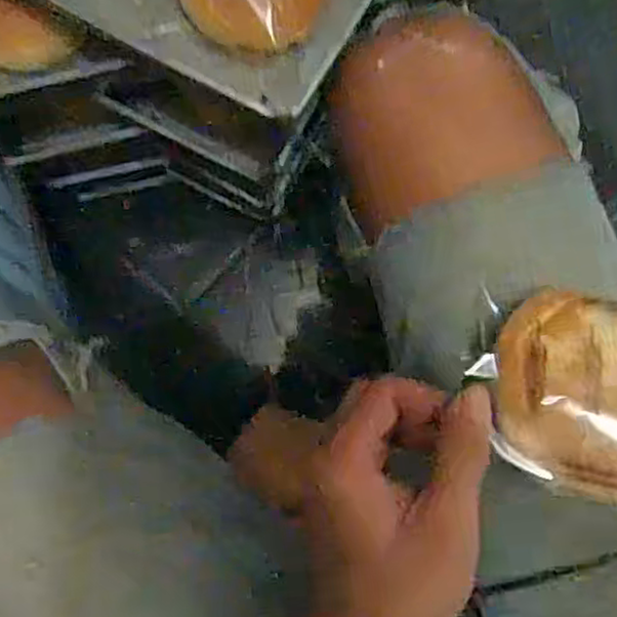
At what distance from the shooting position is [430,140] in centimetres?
43.1

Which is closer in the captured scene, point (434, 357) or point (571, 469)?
point (571, 469)

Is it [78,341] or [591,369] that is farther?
[78,341]

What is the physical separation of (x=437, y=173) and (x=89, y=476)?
288 millimetres

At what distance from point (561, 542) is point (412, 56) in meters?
0.284

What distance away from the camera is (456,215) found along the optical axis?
402 mm

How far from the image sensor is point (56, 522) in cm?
43.9

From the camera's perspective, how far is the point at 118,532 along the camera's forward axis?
44.3 cm

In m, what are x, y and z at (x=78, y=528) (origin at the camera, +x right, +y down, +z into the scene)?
(-0.142, 0.135, 0.441)

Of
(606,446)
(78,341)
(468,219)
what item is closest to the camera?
(606,446)

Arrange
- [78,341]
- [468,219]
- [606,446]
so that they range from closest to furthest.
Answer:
[606,446], [468,219], [78,341]

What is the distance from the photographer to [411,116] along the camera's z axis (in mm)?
429

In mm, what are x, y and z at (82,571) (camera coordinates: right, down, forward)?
(-137, 158, 433)

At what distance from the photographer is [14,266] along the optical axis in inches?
23.68

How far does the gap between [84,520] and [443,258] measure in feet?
0.887

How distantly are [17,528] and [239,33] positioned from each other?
0.330 meters

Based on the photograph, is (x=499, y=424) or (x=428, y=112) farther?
(x=428, y=112)

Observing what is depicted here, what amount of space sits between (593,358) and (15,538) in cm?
34.3

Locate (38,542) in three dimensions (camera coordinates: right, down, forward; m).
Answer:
(-0.164, 0.141, 0.433)

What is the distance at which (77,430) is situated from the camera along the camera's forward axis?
1.541 ft

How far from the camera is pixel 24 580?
424 mm

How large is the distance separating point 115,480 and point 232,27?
0.961 feet

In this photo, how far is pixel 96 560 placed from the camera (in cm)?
43.5
